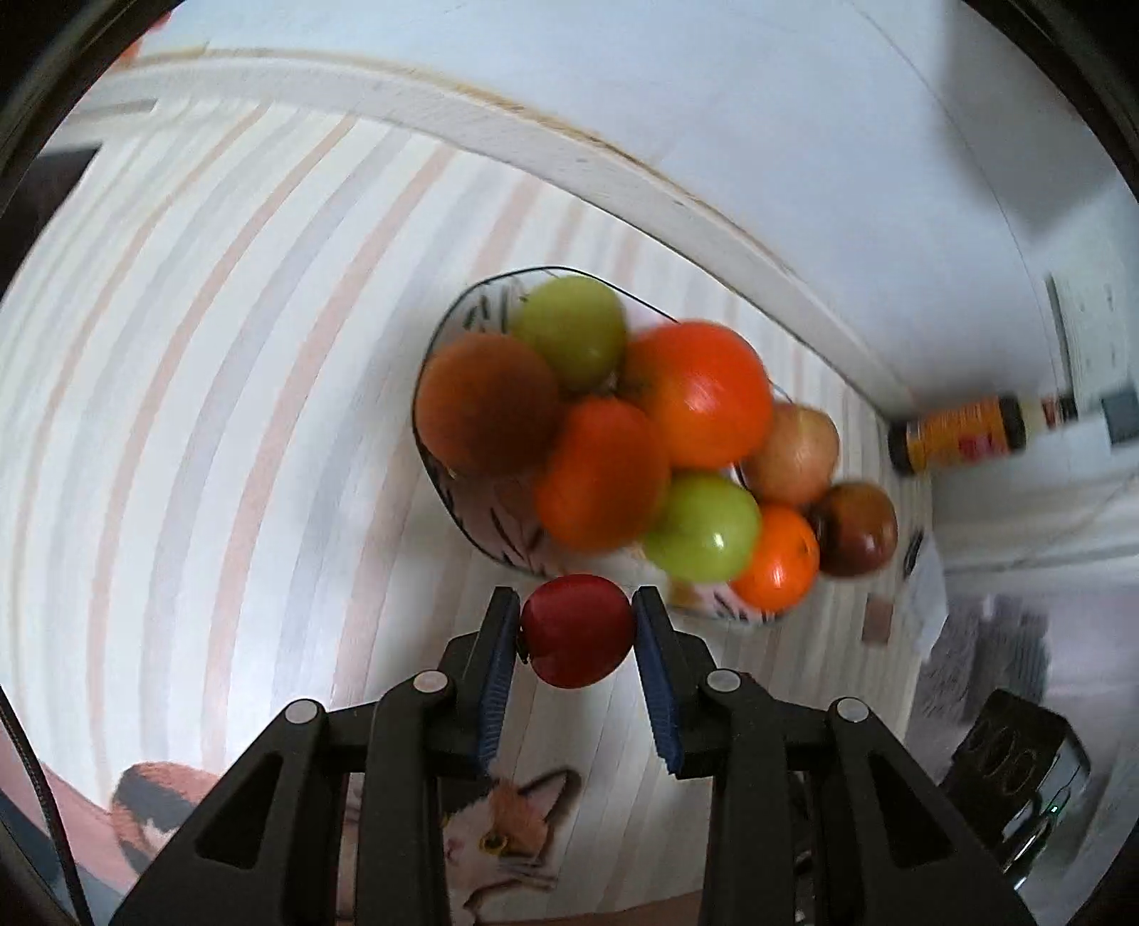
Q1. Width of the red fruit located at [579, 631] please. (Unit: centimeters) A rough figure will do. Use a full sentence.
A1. Side to side, the width of the red fruit located at [579, 631] is about 3 centimeters.

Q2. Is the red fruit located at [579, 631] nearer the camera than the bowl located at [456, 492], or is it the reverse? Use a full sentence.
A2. Weighing the red fruit located at [579, 631] against the bowl located at [456, 492] for camera distance, the nearer is the red fruit.

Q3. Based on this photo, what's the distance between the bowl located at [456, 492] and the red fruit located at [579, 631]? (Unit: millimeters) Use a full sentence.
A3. The real-world distance between the bowl located at [456, 492] and the red fruit located at [579, 631] is approximately 100 millimeters.

